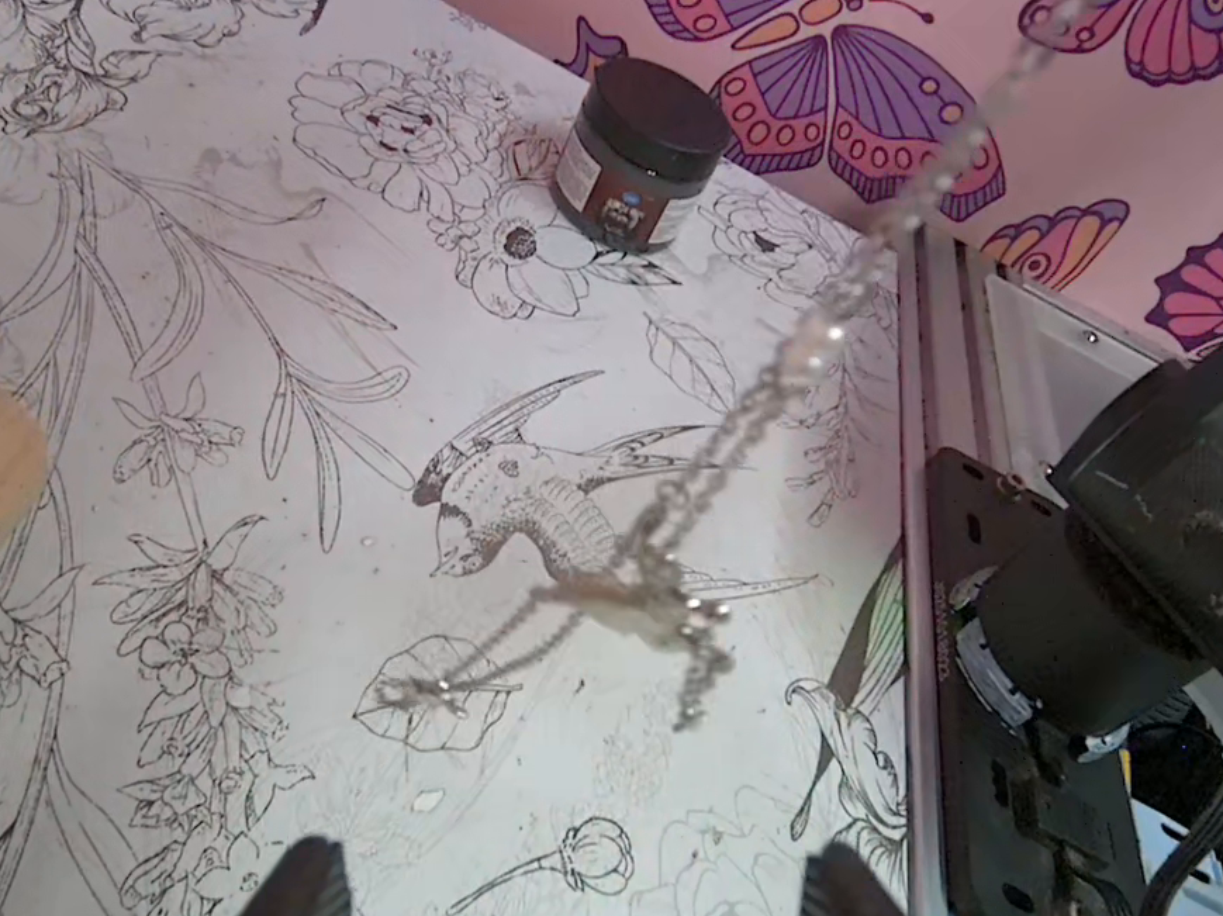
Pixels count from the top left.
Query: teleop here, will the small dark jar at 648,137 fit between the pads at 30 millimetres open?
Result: no
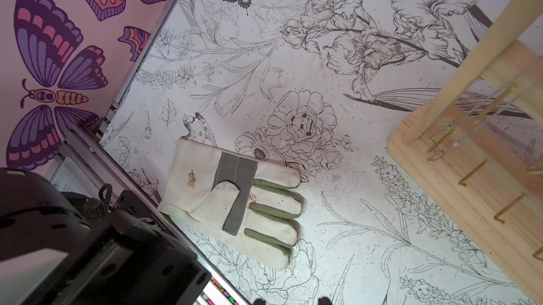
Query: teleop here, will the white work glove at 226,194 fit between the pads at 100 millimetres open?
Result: no
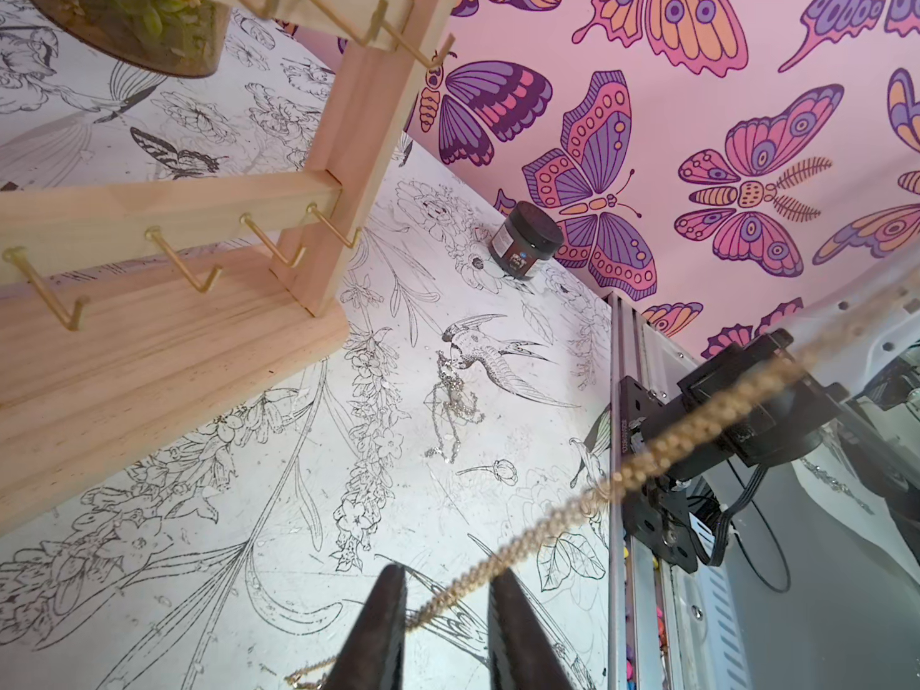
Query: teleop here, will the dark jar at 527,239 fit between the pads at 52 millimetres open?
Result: no
